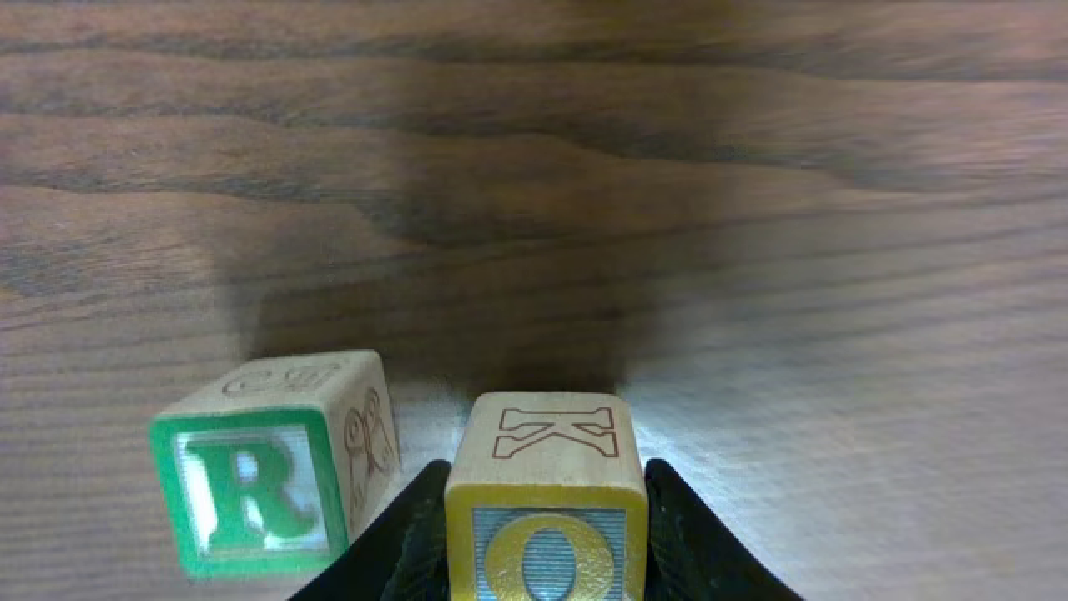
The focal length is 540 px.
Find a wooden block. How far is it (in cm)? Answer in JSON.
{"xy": [546, 501], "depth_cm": 7.8}
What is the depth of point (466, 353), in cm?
11.4
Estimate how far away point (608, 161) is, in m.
0.105
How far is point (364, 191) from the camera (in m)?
0.108
